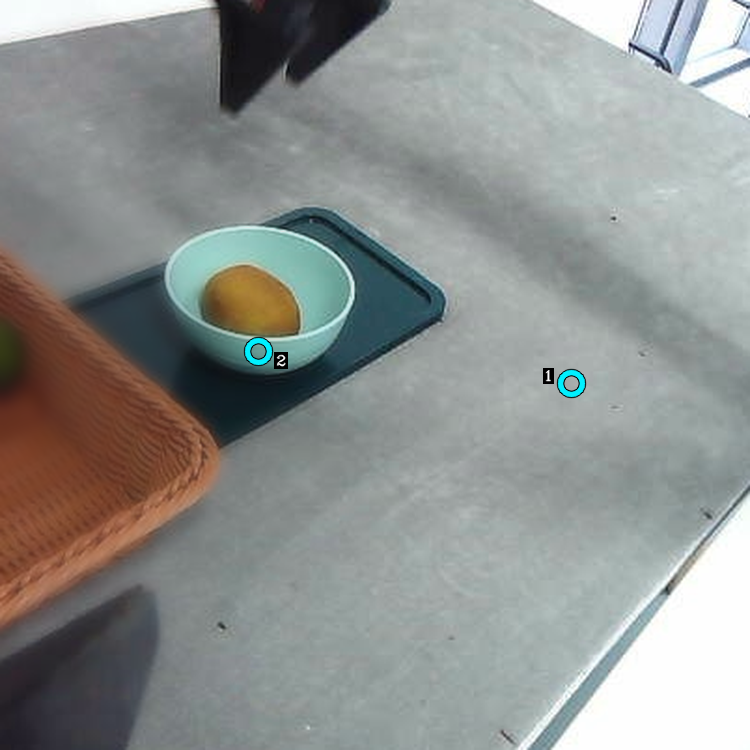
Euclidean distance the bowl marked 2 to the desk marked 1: 0.23 m.
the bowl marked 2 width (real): 0.12 m.
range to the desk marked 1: 0.64 m.
